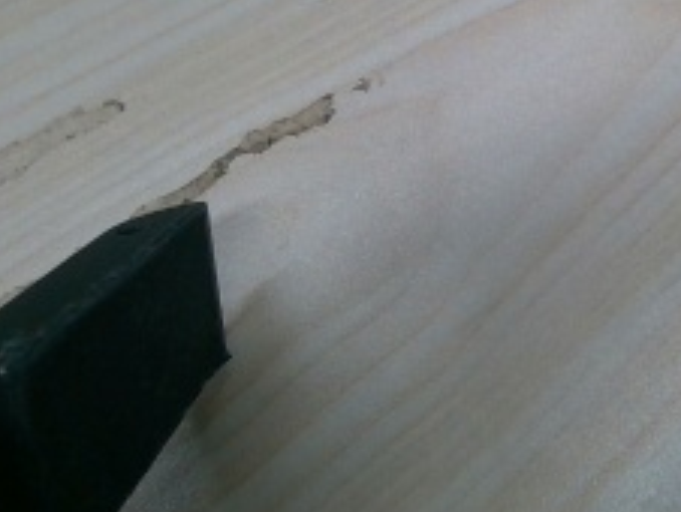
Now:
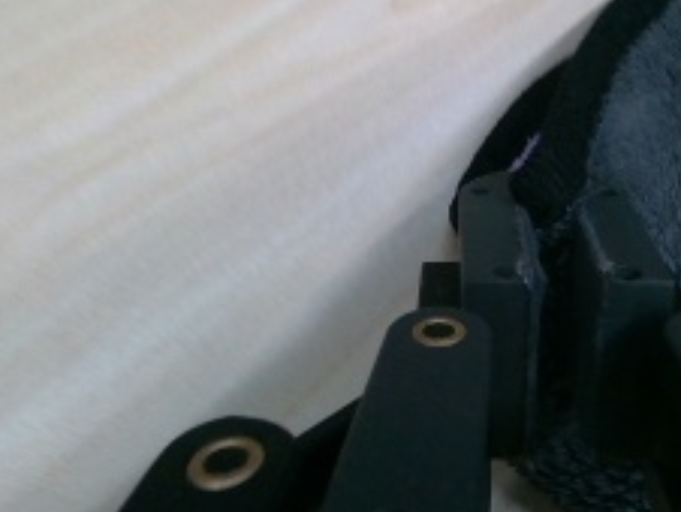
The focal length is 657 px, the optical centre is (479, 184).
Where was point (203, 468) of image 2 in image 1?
on the gripper
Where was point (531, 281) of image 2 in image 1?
on the gripper
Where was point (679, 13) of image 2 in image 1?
out of view
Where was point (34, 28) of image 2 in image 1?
out of view
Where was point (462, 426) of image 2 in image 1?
on the gripper
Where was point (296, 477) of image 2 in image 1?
on the gripper
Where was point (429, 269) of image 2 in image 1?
on the gripper
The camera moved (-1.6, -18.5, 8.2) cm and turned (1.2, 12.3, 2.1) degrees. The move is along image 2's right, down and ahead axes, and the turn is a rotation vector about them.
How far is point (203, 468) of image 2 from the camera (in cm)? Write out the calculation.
Match in image 1: it moves with the camera, so can't triangulate
Estimated depth ≈ 5.6 cm
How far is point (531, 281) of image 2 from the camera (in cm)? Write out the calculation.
Match in image 1: it moves with the camera, so can't triangulate
Estimated depth ≈ 7.7 cm
